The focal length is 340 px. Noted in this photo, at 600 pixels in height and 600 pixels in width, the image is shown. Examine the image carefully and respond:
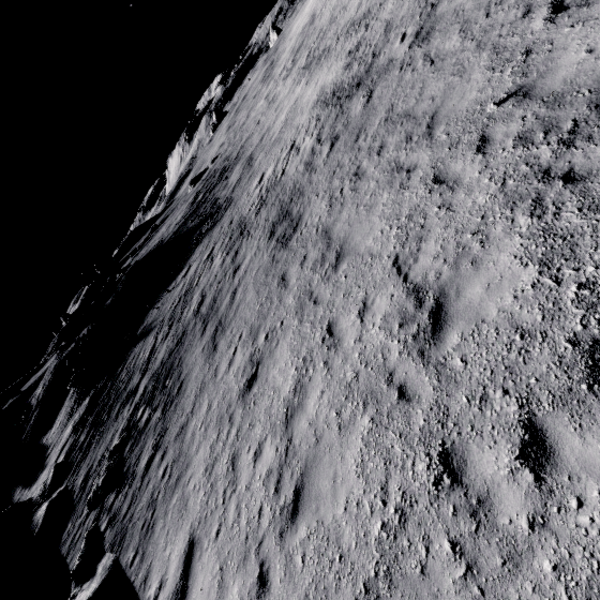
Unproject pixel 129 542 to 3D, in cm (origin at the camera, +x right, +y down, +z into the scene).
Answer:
(-529, 752, 1073)

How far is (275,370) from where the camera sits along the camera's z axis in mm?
9110

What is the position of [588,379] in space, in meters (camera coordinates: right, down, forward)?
(3.20, 0.88, 3.71)

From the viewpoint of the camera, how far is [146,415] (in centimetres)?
1528

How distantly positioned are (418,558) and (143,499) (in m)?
10.5

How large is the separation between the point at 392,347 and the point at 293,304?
14.5 ft

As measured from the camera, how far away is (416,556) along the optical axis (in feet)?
13.9

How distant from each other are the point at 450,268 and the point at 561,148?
2477 mm

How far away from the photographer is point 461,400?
4732 millimetres

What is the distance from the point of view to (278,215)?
50.5ft

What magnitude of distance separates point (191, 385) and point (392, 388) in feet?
31.5

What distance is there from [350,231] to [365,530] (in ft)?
22.9

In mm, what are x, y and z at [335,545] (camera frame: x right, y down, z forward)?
(551, 3744, 5188)

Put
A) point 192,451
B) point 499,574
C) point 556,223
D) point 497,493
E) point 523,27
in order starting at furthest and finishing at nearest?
point 192,451, point 523,27, point 556,223, point 497,493, point 499,574

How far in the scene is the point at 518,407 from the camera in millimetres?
4127

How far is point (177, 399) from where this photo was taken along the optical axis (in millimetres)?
13614

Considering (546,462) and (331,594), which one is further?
(331,594)

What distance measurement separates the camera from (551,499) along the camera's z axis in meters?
3.47

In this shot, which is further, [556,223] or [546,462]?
[556,223]

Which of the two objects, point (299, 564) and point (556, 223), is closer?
point (556, 223)

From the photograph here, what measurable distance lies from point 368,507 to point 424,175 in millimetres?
6976

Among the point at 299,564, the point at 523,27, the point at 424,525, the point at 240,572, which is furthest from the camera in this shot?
the point at 523,27

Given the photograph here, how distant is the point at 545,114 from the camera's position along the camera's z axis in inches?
235
